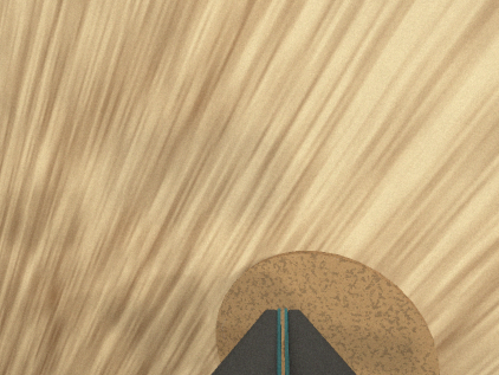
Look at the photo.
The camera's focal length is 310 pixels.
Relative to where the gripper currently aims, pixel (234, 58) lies 1.9 cm left and 6.9 cm up.
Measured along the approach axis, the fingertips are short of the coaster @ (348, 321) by 2.5 cm.
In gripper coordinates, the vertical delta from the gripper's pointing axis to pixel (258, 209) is 0.9 cm up.
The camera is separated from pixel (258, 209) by 14.0 cm.
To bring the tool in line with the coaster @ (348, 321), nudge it right.
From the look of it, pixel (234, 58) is 12.8 cm from the camera.
